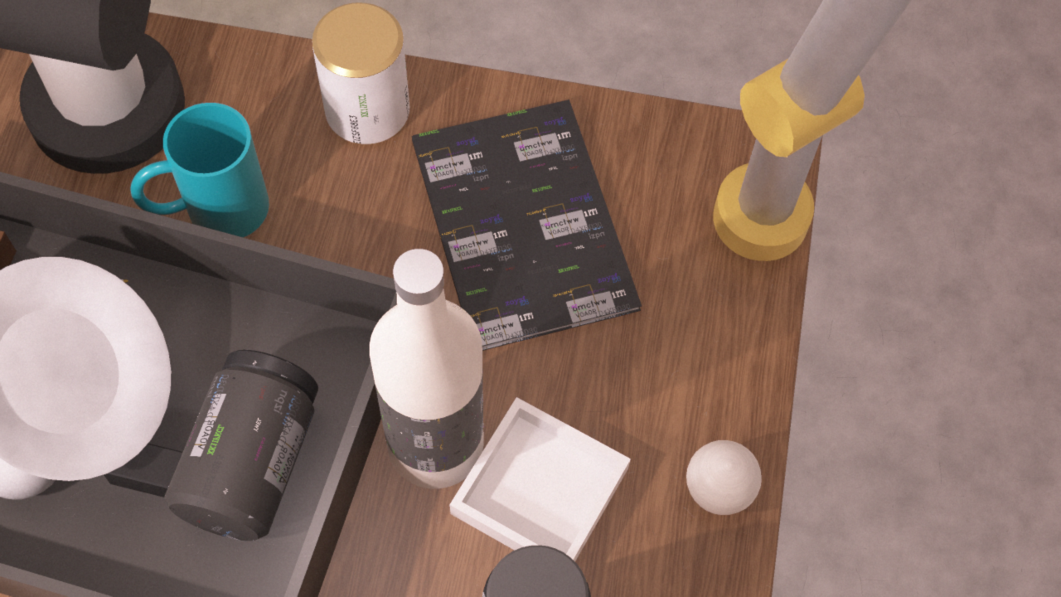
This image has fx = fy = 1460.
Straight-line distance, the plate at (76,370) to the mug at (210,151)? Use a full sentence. Taking depth into account, the plate at (76,370) and the mug at (210,151) are 231 mm apart.
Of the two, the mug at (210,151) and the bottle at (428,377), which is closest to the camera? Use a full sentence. Of the mug at (210,151) and the bottle at (428,377), the shallower in depth is the bottle.
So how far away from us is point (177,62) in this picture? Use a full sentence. Seen from the camera, point (177,62) lies at a depth of 1300 mm.
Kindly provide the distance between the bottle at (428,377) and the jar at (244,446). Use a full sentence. The real-world distance between the bottle at (428,377) and the jar at (244,446) is approximately 185 mm.
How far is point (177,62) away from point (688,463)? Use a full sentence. The actual distance between point (177,62) and point (688,463) is close to 576 mm.
